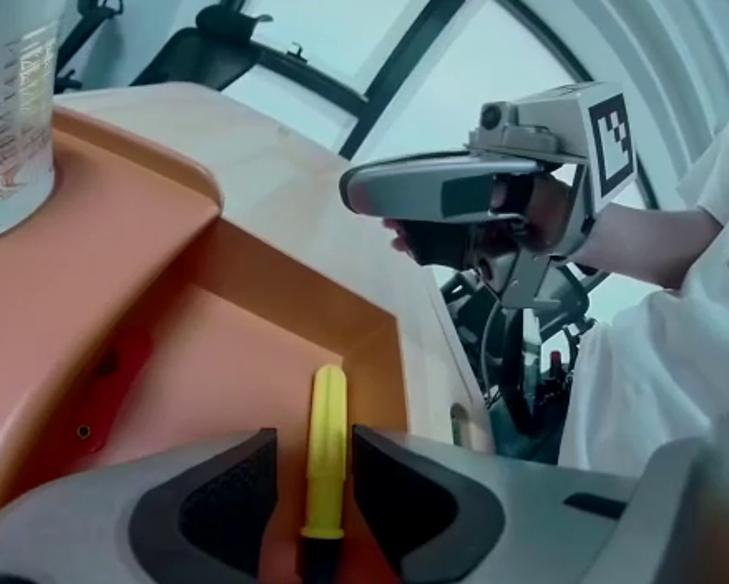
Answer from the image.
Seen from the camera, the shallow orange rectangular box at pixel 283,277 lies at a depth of 5.3 in.
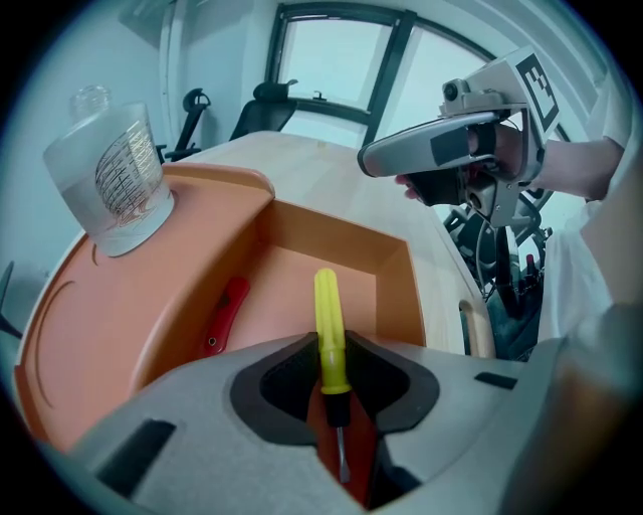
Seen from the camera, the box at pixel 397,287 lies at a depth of 4.5 in.
